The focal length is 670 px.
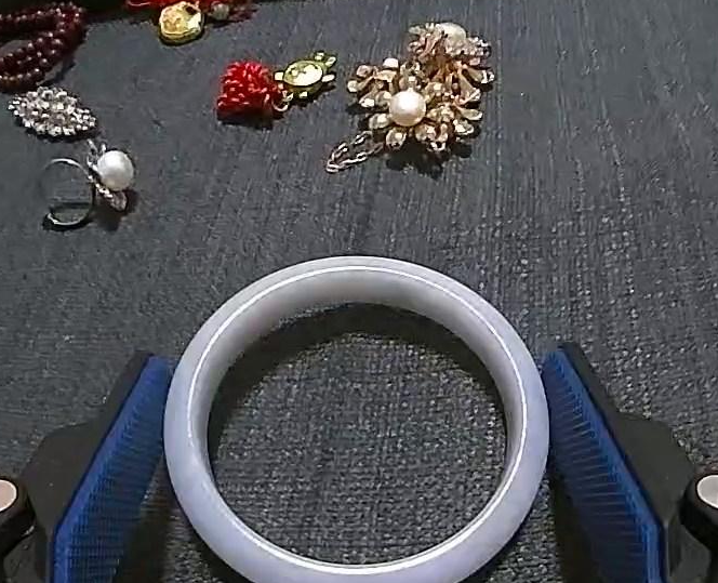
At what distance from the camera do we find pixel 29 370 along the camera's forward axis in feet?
0.479

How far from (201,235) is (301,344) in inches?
1.73

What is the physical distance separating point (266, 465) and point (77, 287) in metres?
0.072

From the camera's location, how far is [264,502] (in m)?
0.122

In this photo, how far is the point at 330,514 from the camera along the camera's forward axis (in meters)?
0.119

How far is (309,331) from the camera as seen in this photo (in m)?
0.143

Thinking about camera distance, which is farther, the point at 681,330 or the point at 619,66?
the point at 619,66

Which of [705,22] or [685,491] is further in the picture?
[705,22]

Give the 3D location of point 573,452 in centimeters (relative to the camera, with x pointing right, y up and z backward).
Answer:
(3.4, -2.7, -10.2)

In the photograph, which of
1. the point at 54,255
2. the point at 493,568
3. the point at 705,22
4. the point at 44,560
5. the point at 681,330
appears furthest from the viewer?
the point at 705,22

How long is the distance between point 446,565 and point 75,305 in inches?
4.28

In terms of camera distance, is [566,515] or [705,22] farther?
[705,22]

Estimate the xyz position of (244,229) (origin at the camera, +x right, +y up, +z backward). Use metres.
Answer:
(-0.028, 0.015, -0.164)

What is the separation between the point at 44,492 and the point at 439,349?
0.275 ft

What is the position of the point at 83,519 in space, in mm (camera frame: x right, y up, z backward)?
(-34, -30, -75)

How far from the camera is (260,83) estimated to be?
18.3 centimetres

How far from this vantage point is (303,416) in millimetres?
132

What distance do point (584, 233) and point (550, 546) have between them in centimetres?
7.3

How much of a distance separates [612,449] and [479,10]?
169 millimetres

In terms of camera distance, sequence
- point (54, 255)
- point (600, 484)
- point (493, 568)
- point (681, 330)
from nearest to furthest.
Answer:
1. point (600, 484)
2. point (493, 568)
3. point (681, 330)
4. point (54, 255)

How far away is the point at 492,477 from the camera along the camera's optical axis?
0.119 metres

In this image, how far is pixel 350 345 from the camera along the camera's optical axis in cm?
14.0

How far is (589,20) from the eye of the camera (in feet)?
0.652
